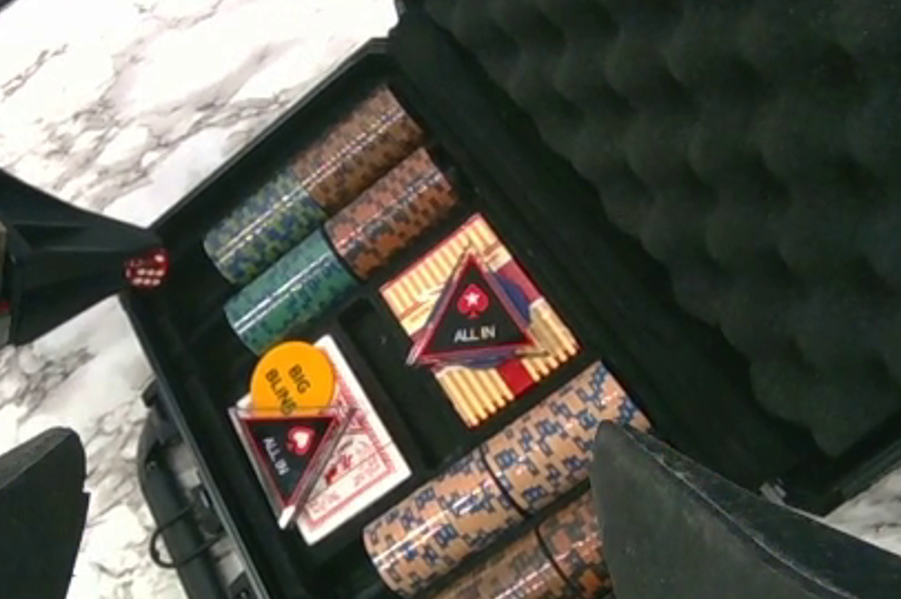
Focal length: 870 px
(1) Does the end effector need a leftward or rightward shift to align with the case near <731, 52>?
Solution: right
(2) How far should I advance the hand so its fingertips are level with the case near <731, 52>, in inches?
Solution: 7.4
